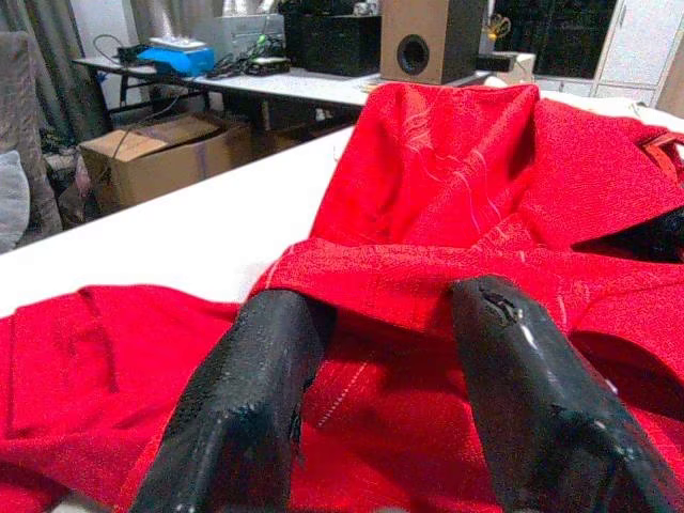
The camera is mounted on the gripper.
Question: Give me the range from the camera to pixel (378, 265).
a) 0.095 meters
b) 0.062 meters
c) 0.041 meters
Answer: a

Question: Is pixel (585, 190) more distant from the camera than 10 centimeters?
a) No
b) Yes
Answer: b

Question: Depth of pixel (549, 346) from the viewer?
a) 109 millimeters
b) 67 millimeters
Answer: b

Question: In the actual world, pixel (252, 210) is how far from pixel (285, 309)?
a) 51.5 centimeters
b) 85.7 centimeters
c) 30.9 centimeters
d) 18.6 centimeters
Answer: a

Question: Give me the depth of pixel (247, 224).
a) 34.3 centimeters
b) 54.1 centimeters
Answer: b

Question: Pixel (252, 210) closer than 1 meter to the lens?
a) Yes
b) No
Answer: a

